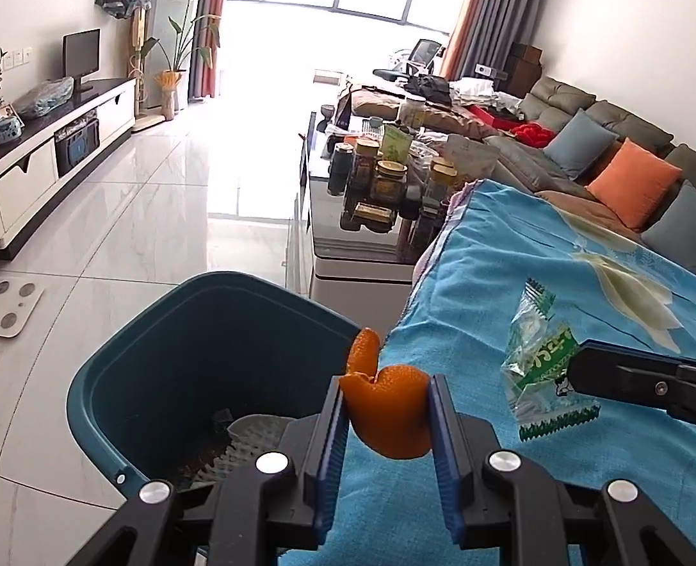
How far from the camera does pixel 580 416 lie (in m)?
0.140

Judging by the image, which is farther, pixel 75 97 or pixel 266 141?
pixel 266 141

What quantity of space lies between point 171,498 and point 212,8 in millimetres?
3782

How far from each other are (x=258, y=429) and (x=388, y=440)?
283 mm

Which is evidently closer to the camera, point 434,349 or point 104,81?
point 434,349

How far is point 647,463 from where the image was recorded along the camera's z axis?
6.73 inches

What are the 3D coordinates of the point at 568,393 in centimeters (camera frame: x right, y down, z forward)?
(9.1, 4.6, 14.1)

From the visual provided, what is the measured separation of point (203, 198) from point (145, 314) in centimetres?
172.1

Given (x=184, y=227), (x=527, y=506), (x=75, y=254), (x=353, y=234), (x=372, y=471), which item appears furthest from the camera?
(x=184, y=227)

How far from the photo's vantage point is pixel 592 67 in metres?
2.326

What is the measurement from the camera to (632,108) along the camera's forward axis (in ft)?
6.389

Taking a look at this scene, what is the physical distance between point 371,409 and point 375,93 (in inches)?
107.05

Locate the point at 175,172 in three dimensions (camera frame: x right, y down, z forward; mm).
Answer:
(-983, -616, 2022)

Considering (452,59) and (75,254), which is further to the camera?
(452,59)

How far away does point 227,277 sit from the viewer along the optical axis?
0.325 meters

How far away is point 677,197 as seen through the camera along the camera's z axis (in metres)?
1.319

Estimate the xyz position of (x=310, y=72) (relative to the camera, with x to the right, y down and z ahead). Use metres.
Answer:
(-0.523, -2.627, 4.432)

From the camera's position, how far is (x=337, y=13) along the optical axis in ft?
13.515

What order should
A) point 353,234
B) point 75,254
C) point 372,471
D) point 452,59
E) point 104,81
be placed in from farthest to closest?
point 452,59
point 104,81
point 75,254
point 353,234
point 372,471

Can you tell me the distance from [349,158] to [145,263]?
0.863 meters

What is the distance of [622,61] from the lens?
1.993m

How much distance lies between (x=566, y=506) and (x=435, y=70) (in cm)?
420.4

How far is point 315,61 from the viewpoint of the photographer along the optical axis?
4.433 m
